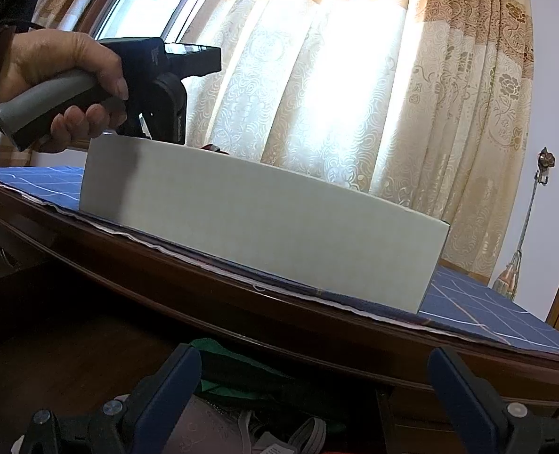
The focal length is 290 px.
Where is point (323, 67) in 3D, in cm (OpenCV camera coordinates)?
(10.8, -44.8, 70.9)

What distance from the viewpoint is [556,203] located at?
63.5cm

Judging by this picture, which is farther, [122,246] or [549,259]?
[549,259]

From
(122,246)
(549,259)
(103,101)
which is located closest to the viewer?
(103,101)

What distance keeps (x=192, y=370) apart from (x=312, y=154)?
71.7 cm

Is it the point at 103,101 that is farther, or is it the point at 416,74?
the point at 416,74

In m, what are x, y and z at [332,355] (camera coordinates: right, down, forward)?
(0.041, 0.102, 0.211)

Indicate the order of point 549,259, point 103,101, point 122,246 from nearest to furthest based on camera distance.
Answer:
point 103,101 < point 122,246 < point 549,259

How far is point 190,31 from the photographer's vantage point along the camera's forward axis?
2.506ft

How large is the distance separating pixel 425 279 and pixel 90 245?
309mm

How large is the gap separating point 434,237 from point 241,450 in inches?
8.50

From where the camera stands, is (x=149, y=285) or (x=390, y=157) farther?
(x=390, y=157)

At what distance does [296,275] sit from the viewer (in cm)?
23.7

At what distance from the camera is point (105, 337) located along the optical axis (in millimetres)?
300

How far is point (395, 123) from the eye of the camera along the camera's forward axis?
0.69 metres

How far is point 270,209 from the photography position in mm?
231

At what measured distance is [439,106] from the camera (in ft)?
2.13

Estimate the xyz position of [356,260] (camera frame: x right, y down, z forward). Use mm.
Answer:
(62, 27, 226)

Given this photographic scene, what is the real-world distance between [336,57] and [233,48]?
0.30 m

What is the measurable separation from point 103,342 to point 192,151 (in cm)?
25.5

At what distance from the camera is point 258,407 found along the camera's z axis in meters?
0.19

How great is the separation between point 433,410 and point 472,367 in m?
0.08

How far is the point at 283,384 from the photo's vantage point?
0.21 meters
